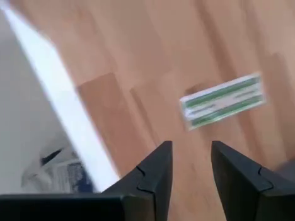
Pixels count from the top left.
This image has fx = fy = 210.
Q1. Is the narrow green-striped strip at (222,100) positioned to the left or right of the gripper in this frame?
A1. right

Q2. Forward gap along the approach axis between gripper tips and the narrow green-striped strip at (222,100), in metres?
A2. 0.115 metres

